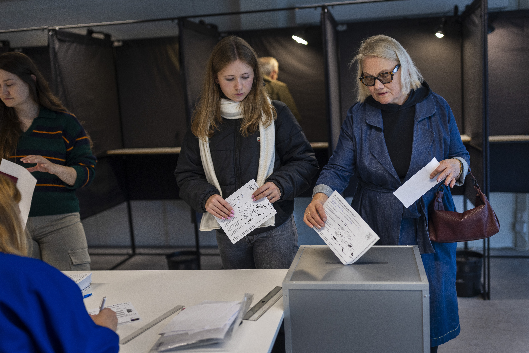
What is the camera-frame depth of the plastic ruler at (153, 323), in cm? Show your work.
Opposite edges: (120, 343), (183, 305)
Real size across the line of sight ≈ 21.4 cm
Apparent size = √((183 - 120)² + (343 - 305)²) = 74 px
Focal length ≈ 430 px
Depth = focal length × real size / apparent size = 430 × 21.4 / 74 = 124.4 cm
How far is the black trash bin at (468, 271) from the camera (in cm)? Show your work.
Opposite edges: (469, 250), (468, 296)
Real size across the line of sight ≈ 33.7 cm
Apparent size = √((469 - 468)² + (296 - 250)²) = 46 px
Depth = focal length × real size / apparent size = 430 × 33.7 / 46 = 315.0 cm
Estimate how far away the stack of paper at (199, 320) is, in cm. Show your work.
Opposite edges: (159, 333), (240, 302)
Real size across the line of sight ≈ 22.9 cm
Apparent size = √((240 - 159)² + (333 - 302)²) = 87 px
Depth = focal length × real size / apparent size = 430 × 22.9 / 87 = 113.2 cm
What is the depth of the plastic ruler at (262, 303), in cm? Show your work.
Opposite edges: (245, 319), (282, 287)
Real size across the line of sight ≈ 15.1 cm
Apparent size = √((282 - 245)² + (319 - 287)²) = 49 px
Depth = focal length × real size / apparent size = 430 × 15.1 / 49 = 132.5 cm
